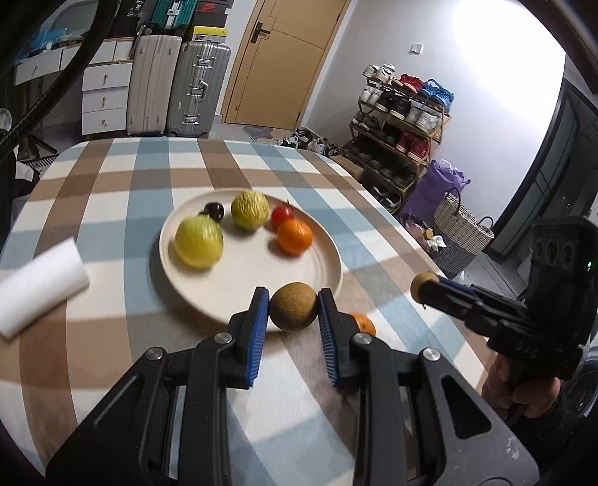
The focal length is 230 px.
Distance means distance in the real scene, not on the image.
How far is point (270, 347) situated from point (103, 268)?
0.18 meters

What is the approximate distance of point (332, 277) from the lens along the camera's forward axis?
0.25 metres

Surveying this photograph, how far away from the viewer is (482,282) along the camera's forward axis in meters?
1.45

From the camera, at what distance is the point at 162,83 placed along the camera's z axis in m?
1.08

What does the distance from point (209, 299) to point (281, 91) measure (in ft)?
8.22

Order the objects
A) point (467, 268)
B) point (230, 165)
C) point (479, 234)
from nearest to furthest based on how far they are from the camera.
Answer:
point (230, 165), point (479, 234), point (467, 268)

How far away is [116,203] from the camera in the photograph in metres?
0.24

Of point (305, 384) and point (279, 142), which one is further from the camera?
point (279, 142)

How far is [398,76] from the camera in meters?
1.50

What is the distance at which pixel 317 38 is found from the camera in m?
1.77

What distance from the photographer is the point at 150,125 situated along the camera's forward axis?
1.25 m

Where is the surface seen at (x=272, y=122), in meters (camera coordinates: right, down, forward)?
(-0.222, -1.263, 2.361)

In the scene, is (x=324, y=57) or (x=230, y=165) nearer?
(x=230, y=165)

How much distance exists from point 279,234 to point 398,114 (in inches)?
60.92

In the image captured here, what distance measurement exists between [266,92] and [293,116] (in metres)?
0.50

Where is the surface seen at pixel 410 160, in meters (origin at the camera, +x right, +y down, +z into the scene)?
(0.810, -0.513, 1.370)

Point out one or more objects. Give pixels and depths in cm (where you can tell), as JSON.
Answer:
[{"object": "dark glass door", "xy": [549, 180]}, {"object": "shoe rack", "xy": [400, 123], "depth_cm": 143.9}, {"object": "tan wooden door", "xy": [284, 60], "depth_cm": 184.9}, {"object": "purple bag", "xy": [434, 187], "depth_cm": 122.0}, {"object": "woven basket", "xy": [462, 221], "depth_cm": 87.8}]

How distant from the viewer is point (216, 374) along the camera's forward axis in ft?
0.21
